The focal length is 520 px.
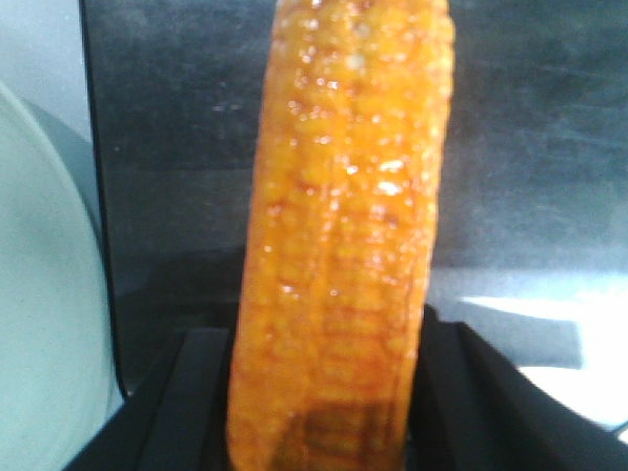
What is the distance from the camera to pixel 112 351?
0.14 m

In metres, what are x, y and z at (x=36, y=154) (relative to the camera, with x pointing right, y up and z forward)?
(-0.086, 0.025, 0.160)

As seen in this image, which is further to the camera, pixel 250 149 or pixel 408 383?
pixel 250 149

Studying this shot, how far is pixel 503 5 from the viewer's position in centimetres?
12.2

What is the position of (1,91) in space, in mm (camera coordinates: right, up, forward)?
(-87, 40, 143)

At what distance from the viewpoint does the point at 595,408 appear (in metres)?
0.13

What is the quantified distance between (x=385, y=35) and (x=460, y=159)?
0.05 m

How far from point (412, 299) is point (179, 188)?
71mm

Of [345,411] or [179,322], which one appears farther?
[179,322]

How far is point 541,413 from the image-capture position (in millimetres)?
77

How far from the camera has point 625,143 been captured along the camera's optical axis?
0.402 feet

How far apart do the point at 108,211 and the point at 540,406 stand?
0.356 feet

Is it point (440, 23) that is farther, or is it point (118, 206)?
point (118, 206)

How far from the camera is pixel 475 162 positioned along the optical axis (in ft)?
0.41

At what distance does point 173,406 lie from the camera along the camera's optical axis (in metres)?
0.08

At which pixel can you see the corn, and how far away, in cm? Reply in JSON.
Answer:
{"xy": [342, 239], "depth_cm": 8.8}

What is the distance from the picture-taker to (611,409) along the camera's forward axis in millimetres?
130

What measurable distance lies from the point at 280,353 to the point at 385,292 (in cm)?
2.1
